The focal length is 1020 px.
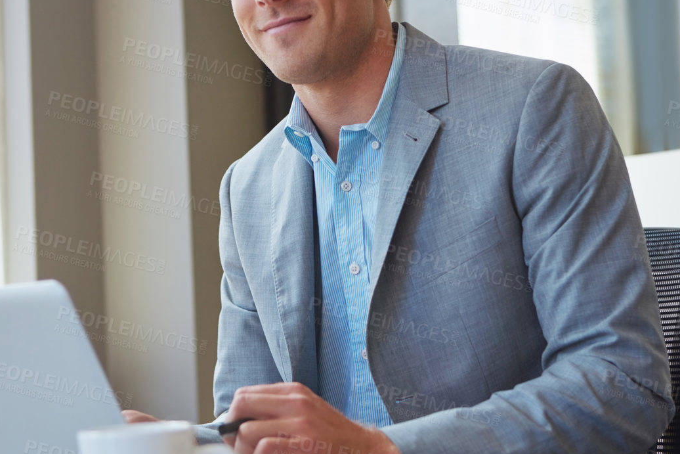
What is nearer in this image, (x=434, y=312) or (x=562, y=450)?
(x=562, y=450)

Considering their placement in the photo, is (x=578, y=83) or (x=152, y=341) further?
(x=152, y=341)

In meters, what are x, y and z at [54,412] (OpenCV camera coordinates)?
(-0.24, 0.15, 0.88)

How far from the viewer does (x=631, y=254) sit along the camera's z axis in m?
1.25

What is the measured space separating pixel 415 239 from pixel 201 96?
1.77 m

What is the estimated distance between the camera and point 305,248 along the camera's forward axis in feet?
4.99

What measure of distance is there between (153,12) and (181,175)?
1.71 ft

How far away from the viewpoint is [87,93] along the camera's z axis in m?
3.27

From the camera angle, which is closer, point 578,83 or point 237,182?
point 578,83

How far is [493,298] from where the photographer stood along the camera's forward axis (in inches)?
53.8

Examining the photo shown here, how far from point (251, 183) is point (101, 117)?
1.71 metres

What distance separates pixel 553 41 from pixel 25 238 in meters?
1.69

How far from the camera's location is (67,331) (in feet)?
2.73

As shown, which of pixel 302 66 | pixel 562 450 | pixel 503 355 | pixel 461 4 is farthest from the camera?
pixel 461 4

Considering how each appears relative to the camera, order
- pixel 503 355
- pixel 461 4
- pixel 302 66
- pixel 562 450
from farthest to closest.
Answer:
1. pixel 461 4
2. pixel 302 66
3. pixel 503 355
4. pixel 562 450

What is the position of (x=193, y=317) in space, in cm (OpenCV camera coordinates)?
(-41, 26, 295)

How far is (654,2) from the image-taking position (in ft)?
7.74

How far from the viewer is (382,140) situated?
156cm

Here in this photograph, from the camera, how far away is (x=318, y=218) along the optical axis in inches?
62.3

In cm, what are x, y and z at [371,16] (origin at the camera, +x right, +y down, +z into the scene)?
(5, -36, 171)

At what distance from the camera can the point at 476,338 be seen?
1.36 metres

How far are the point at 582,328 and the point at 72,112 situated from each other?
2.36 metres

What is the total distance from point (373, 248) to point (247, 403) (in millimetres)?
470
